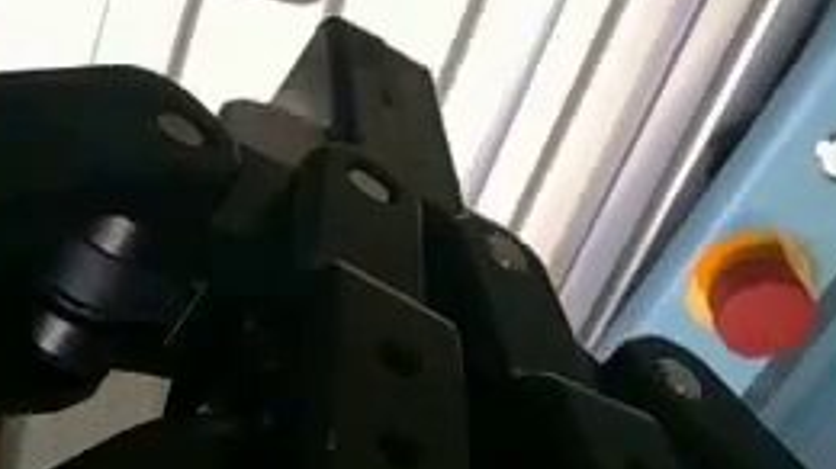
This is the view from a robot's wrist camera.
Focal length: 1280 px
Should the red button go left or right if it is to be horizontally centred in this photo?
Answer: Left
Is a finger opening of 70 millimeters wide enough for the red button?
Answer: Yes
